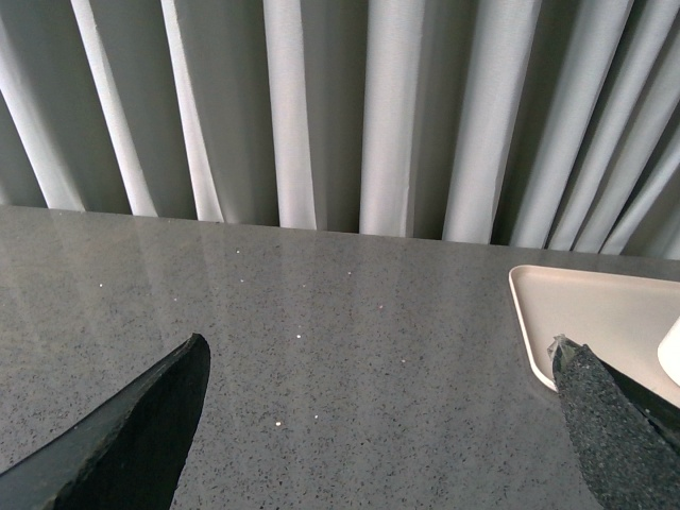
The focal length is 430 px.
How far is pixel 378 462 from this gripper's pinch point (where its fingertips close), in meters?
0.275

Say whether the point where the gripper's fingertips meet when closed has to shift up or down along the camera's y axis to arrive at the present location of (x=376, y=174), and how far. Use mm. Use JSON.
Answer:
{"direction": "up", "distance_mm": 146}

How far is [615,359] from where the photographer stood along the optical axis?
17.25 inches

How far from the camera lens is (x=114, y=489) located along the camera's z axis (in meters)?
0.066

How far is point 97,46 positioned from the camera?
21.41 inches

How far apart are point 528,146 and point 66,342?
2.053ft

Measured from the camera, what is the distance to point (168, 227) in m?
0.691

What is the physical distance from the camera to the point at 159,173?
2.215 feet

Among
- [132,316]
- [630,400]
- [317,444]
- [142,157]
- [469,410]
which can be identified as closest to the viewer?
[630,400]

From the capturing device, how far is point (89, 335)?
1.514ft

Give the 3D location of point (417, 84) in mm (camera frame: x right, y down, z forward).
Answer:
(97, -220, 528)

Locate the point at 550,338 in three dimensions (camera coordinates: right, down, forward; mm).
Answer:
(235, 86, 467)

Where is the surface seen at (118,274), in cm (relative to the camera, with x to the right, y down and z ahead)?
(-29.7, 1.8, 56.7)

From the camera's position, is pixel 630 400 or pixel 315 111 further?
pixel 315 111

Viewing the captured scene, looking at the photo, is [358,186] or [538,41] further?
[358,186]

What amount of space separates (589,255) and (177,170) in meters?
0.657

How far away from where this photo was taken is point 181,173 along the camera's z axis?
0.695 meters

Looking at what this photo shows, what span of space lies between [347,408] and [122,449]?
1.098ft

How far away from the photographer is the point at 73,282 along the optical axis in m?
0.551

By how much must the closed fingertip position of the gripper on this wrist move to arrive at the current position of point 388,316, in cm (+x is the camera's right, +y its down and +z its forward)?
(4.9, 4.4, 39.8)

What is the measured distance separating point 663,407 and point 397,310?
1.427 ft

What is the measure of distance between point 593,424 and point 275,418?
32.4cm

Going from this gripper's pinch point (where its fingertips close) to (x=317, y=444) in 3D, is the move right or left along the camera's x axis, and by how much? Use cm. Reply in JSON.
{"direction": "left", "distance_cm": 2.7}

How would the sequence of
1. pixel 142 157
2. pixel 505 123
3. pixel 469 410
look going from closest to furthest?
pixel 469 410
pixel 505 123
pixel 142 157

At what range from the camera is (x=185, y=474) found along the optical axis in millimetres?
326

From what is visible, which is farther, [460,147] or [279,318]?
[460,147]

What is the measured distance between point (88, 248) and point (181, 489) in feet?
1.467
